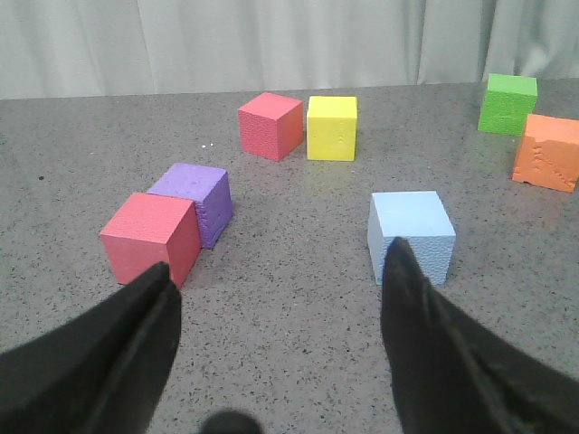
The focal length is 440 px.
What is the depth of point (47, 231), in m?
0.47
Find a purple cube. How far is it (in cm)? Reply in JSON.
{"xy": [204, 184], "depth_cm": 43.0}
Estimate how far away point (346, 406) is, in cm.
31.1
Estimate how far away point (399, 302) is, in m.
0.10
